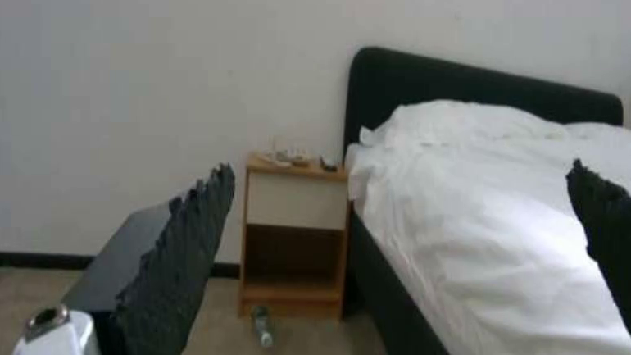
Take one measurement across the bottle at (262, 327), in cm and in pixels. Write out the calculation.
Physical size ≈ 14.0 cm
Edges: (258, 306), (266, 347)
Apparent size = √((266 − 258)² + (347 − 306)²) = 42 px
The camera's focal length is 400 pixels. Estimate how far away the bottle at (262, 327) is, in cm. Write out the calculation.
Depth = focal length × physical size / apparent size = 400 × 14.0 / 42 = 133.3 cm
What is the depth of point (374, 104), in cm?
180.2
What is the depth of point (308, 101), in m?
1.79
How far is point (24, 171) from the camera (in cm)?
155.1
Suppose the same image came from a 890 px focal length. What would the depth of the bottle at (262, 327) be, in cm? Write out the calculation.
Depth = focal length × physical size / apparent size = 890 × 14.0 / 42 = 296.7 cm
